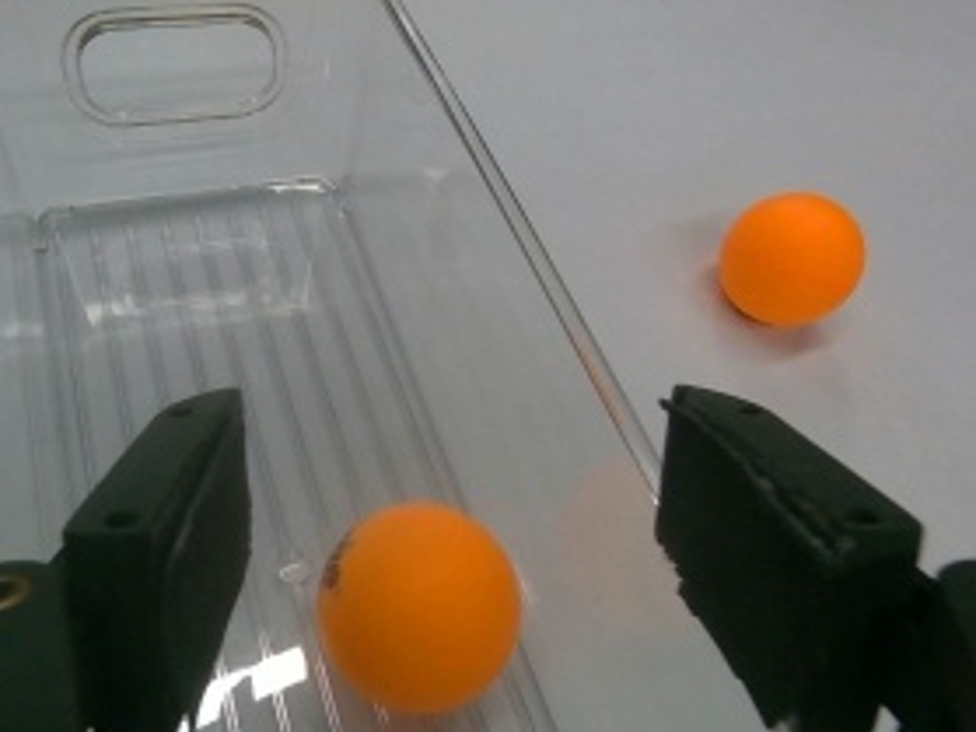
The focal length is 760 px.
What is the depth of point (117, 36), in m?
0.268
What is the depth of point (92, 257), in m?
0.217
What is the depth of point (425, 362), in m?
0.216
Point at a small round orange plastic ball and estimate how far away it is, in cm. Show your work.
Pixel: (795, 243)
Endpoints: (790, 194), (790, 323)
Size in the image = 323 − 194 = 129 px
Real size ≈ 3.8 cm
Depth = focal length × real size ÷ size in the image = 760 × 3.8 ÷ 129 = 22.4 cm
